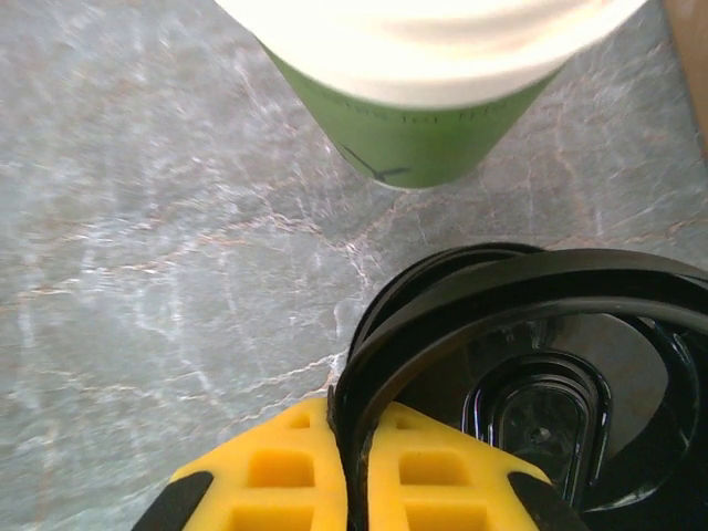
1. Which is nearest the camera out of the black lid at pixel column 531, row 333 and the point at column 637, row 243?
The black lid at pixel column 531, row 333 is in front.
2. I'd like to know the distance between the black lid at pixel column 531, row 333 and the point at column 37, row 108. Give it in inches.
Somewhere around 9 inches.
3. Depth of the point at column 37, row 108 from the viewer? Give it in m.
Depth: 0.20 meters.
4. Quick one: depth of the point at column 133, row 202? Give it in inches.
Close to 7 inches.
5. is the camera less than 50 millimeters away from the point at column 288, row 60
No
